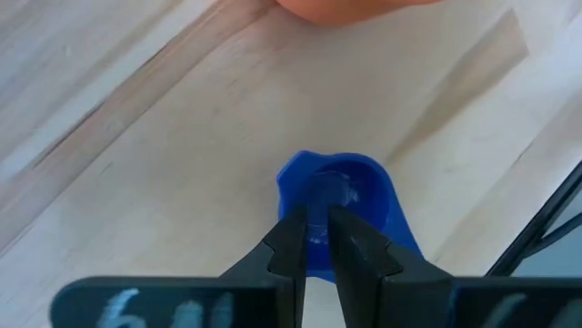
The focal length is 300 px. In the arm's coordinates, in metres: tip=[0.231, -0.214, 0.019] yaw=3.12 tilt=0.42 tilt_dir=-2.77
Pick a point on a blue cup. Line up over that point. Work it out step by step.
Blue cup: at (340, 179)
Going straight down, the gripper lands at: (299, 202)
Gap right in the image ≈ 0.022 m
Gap up in the image ≈ 0.008 m
Image right, in the arm's axes = (cos(yaw), sin(yaw)) = (cos(3.12), sin(3.12)) = (-1.000, 0.022)
Image up, in the arm's axes = (-sin(yaw), cos(yaw)) = (-0.022, -1.000)
Move = gap right × image right + gap up × image up = 0.022 × (-1.000, 0.022) + 0.008 × (-0.022, -1.000) = (-0.022, -0.008) m
Target = tip + move = (0.231, -0.214) + (-0.022, -0.008) = (0.209, -0.222) m
Length of the move = √((-0.022)² + (-0.008)²) = 0.023 m
Lined up already (within 0.02 m)? 0.023 ≥ 0.02, so no
